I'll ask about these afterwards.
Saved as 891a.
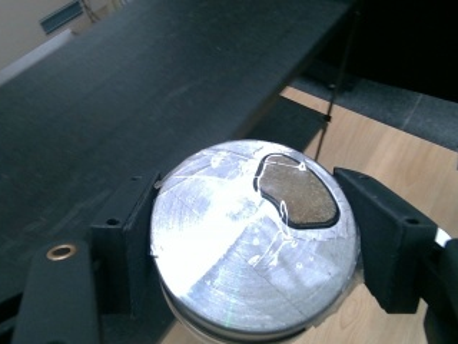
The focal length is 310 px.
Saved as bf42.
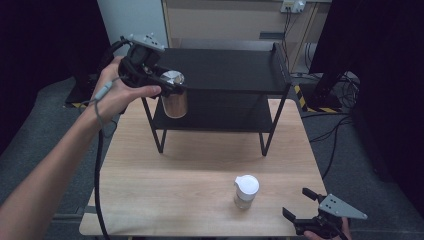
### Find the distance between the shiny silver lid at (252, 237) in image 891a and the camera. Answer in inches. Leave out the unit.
3.2

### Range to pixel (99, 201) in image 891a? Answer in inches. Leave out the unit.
10.1

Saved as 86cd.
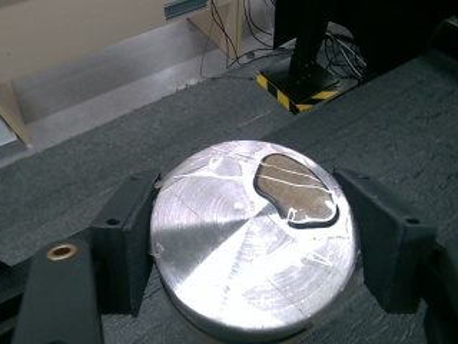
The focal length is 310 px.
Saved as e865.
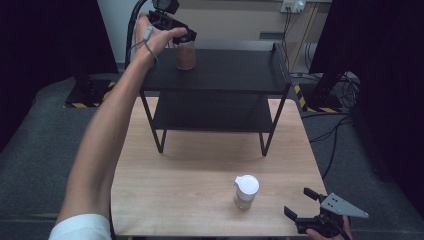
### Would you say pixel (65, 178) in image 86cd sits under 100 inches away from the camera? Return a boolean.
true

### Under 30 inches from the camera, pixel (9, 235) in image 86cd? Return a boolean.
false

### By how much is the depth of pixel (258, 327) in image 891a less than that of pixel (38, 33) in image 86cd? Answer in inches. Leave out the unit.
45.2

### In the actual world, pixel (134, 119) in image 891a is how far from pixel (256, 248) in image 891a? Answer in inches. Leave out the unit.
10.2

